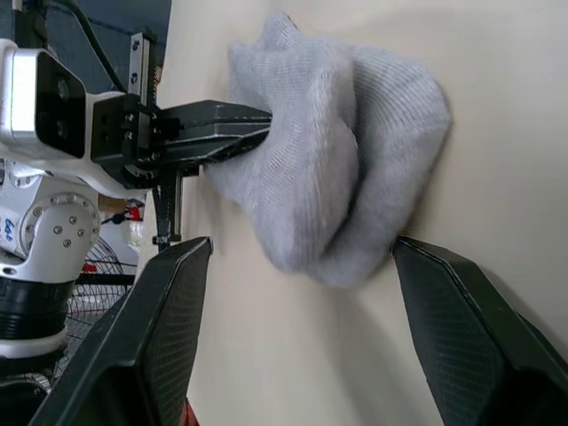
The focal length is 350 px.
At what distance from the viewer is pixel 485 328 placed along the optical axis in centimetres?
6.1

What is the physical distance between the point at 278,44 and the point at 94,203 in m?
0.18

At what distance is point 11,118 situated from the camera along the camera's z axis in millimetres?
135

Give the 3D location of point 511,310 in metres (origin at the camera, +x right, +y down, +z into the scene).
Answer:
(0.043, 0.019, 0.065)

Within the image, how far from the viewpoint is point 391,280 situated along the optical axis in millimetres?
100

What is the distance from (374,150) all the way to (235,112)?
0.09 meters

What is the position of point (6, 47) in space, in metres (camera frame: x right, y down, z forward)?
(-0.113, -0.067, 0.139)

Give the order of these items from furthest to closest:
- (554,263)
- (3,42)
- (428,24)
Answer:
(3,42)
(428,24)
(554,263)

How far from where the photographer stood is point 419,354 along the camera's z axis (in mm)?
87

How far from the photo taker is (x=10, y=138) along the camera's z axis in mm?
137

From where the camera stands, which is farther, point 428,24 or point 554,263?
point 428,24

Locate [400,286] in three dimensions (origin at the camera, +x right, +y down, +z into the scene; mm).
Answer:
(33, 21, 97)

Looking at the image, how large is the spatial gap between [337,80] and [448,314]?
6.0 centimetres

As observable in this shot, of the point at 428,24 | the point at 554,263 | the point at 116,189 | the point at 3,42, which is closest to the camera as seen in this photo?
the point at 554,263

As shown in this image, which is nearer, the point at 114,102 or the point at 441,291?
the point at 441,291

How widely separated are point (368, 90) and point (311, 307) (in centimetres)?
8.7

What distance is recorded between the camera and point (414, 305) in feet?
0.29

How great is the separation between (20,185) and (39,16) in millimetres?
102

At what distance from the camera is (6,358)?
23.9cm

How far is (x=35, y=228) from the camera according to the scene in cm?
22.0

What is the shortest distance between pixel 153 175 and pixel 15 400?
0.661 ft

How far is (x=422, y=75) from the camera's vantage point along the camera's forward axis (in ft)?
0.29

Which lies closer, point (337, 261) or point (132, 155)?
point (337, 261)
